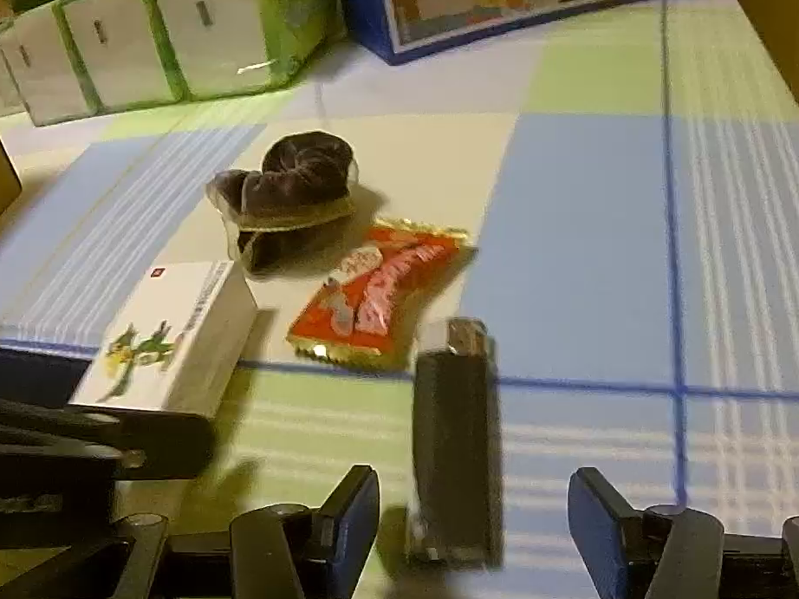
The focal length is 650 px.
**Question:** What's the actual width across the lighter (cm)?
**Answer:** 2.3

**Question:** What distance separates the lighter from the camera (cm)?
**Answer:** 16.8

